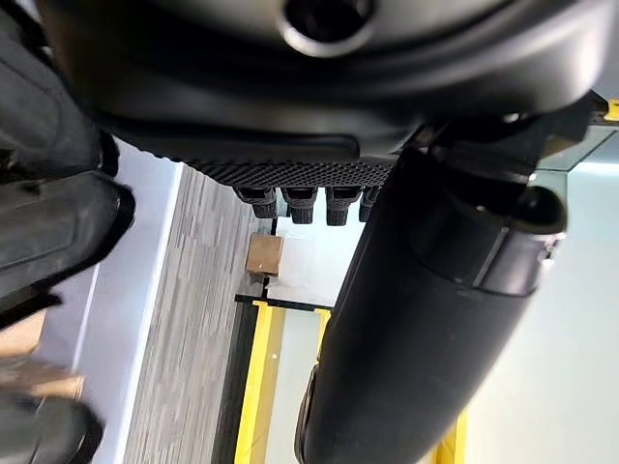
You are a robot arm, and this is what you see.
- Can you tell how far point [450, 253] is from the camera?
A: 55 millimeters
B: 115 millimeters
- A
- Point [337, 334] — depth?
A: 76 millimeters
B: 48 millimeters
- A
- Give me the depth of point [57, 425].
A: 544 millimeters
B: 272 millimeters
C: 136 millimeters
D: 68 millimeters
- B
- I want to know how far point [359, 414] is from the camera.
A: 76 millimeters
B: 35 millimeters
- A
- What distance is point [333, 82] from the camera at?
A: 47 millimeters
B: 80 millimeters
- A
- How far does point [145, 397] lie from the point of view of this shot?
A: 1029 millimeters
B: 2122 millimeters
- A
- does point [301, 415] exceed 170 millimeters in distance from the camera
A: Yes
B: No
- B
